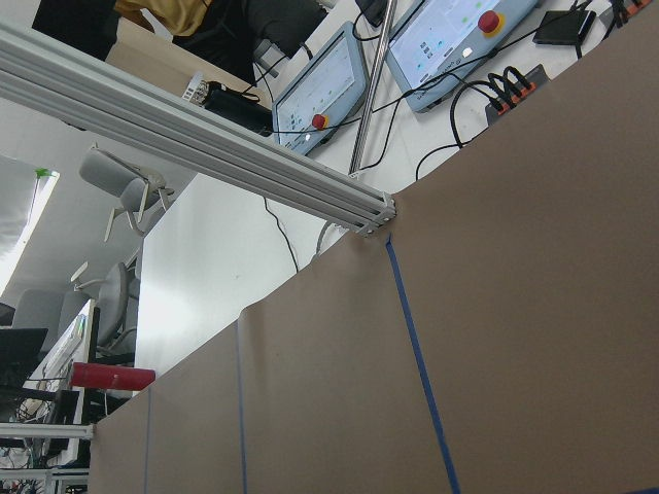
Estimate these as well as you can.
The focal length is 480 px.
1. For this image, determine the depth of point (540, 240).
About 19.2 inches from the camera.
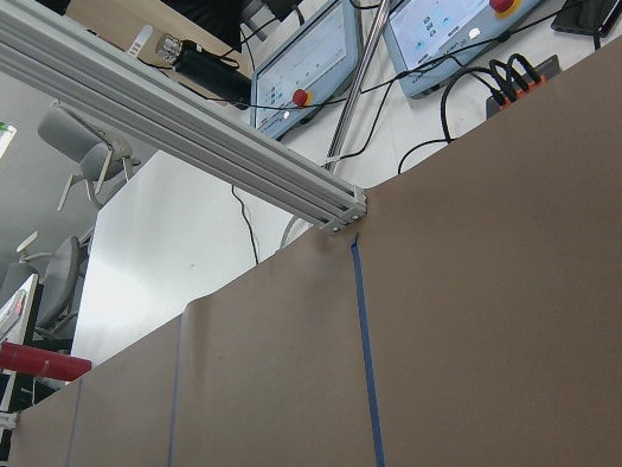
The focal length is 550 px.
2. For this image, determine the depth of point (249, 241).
About 40.8 inches from the camera.
